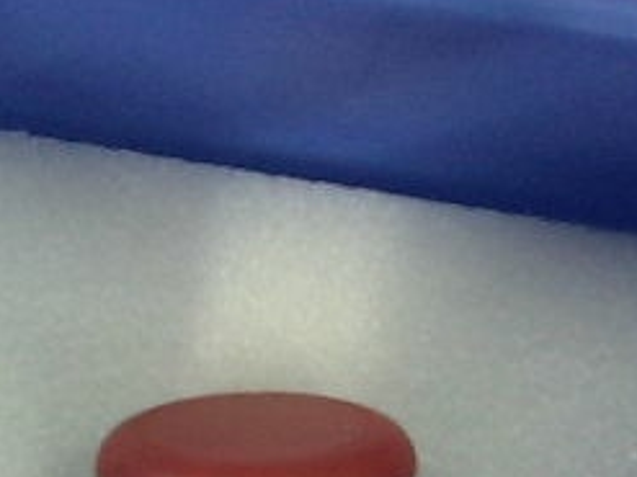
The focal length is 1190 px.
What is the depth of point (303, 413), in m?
0.155
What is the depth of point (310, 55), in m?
0.138
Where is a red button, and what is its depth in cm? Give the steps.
Location: (251, 475)
Endpoints: (99, 474), (413, 474)
Size in the image = 413 - 99 = 314 px
Real size ≈ 3.8 cm
Distance = focal length * real size / size in the image = 1190 * 3.8 / 314 = 14.4 cm
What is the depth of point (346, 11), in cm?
12.8
